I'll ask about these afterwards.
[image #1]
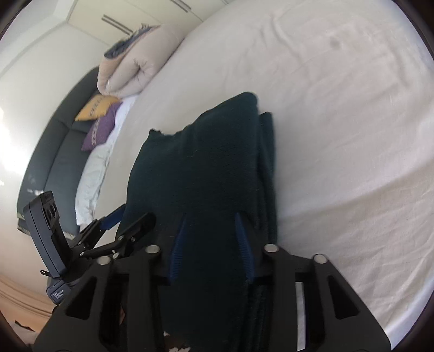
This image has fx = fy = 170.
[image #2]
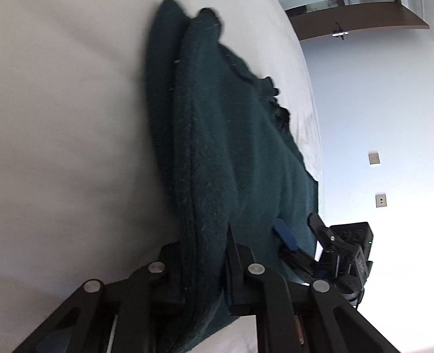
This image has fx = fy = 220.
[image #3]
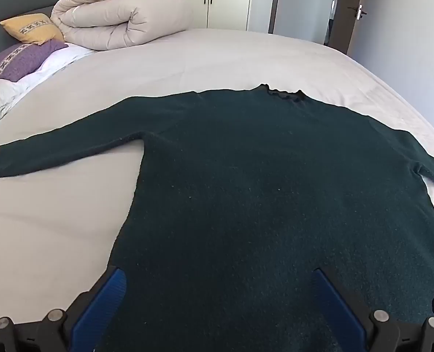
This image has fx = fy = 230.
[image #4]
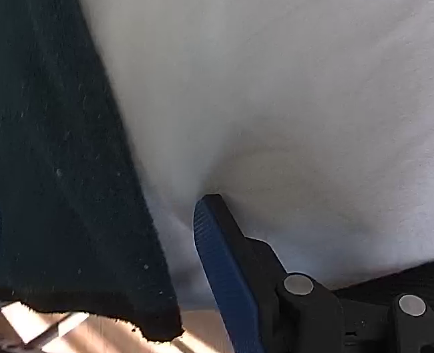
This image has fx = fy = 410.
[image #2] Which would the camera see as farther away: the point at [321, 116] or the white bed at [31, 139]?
For the point at [321, 116] versus the white bed at [31, 139], the deeper object is the point at [321, 116].

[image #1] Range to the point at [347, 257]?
Relative to the camera, the point at [347, 257] sits at a depth of 0.075m.

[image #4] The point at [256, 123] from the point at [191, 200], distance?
The actual distance between the point at [256, 123] and the point at [191, 200] is close to 0.033m.

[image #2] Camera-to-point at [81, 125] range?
Measured from the camera, the point at [81, 125] is 0.082m away.

